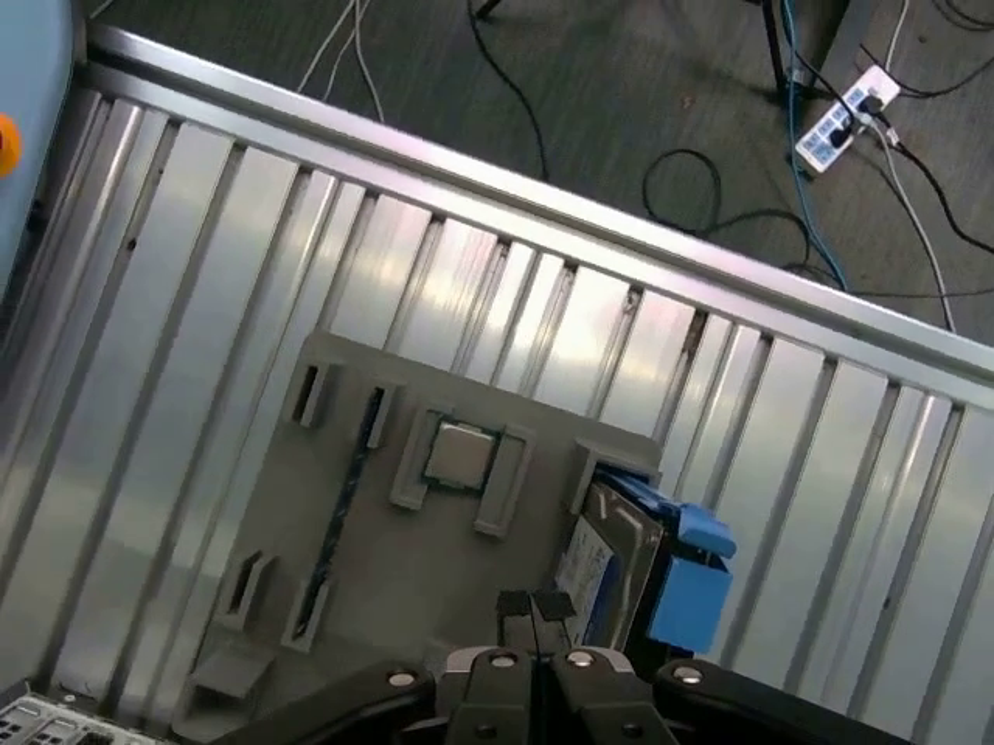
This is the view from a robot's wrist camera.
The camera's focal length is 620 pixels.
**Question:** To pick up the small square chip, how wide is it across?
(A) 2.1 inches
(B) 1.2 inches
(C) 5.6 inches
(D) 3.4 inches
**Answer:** B

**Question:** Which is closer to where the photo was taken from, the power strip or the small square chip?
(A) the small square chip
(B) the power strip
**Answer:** A

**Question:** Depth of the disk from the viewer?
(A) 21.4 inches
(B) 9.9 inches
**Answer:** B

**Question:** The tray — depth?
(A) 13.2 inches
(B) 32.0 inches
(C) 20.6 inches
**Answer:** A

